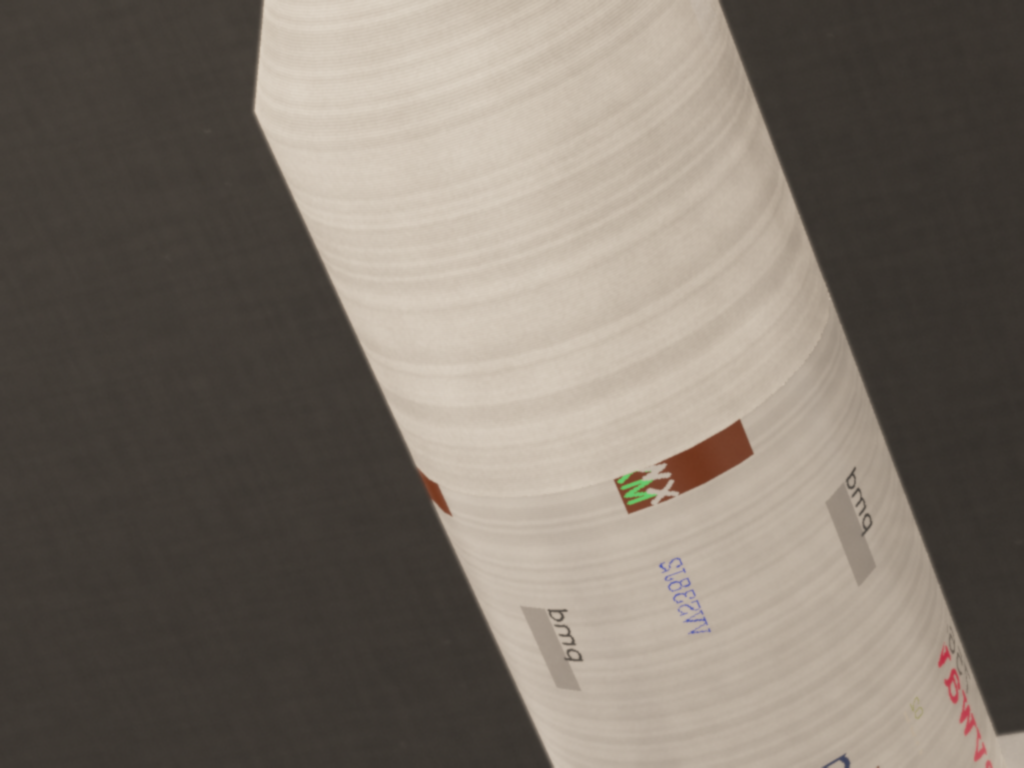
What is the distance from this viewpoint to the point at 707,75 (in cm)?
56.4

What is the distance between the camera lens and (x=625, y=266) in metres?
0.558

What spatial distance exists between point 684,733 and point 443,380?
87mm

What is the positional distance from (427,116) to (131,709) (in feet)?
1.565

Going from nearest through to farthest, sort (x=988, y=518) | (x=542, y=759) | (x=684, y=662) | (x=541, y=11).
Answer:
1. (x=541, y=11)
2. (x=684, y=662)
3. (x=988, y=518)
4. (x=542, y=759)

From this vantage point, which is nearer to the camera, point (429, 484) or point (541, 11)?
point (541, 11)

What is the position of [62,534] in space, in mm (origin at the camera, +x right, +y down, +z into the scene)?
(-137, 46, 952)

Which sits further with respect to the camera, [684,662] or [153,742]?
[153,742]

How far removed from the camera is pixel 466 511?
23.47 inches

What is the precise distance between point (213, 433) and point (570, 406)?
0.362m

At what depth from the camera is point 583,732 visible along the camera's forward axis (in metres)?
0.615

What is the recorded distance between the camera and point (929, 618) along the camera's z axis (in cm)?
62.3

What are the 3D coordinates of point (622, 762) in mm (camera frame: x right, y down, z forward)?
(22, 74, 613)

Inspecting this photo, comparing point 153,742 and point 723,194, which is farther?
point 153,742

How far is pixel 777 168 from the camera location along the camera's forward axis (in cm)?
58.9

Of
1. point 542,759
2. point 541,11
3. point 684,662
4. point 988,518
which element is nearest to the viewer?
point 541,11

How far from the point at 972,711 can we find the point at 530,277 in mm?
149

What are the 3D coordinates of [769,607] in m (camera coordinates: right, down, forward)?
(0.049, 0.042, 0.592)

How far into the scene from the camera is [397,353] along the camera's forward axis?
1.902ft

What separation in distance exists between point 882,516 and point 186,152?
0.318m

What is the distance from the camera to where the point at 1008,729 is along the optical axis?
2.967 ft

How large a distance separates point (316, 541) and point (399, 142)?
395mm

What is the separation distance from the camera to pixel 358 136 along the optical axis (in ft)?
1.804
